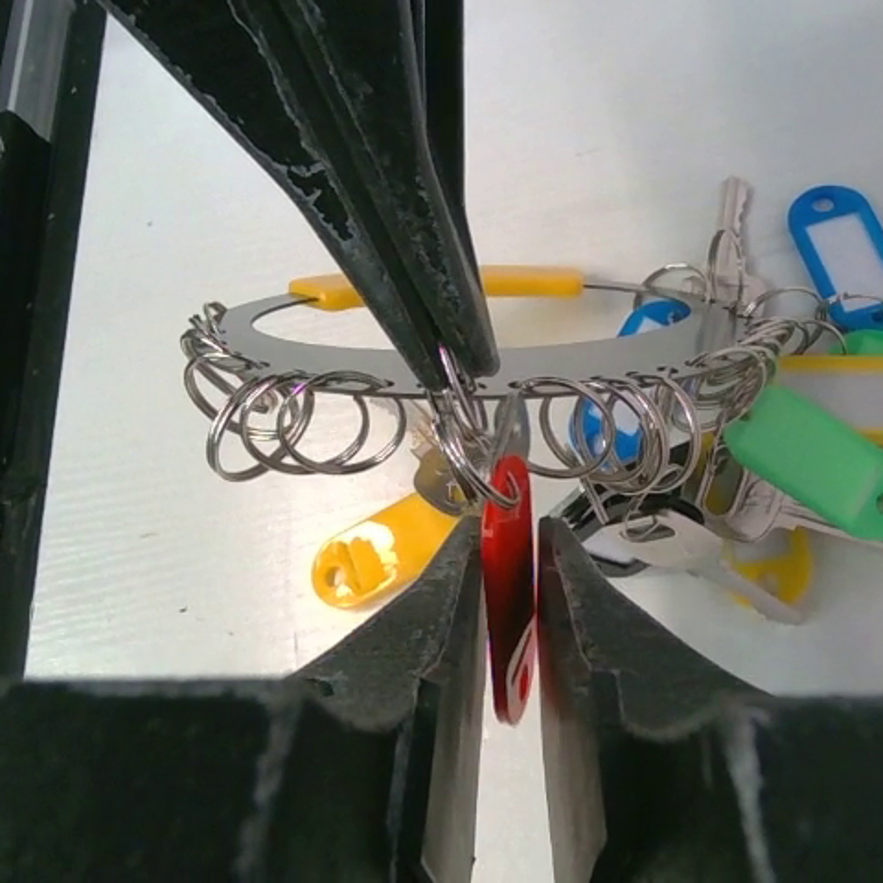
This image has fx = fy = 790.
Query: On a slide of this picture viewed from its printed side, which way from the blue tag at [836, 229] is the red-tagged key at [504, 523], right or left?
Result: Left.
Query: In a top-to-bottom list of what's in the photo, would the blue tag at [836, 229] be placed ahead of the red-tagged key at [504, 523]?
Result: Yes.
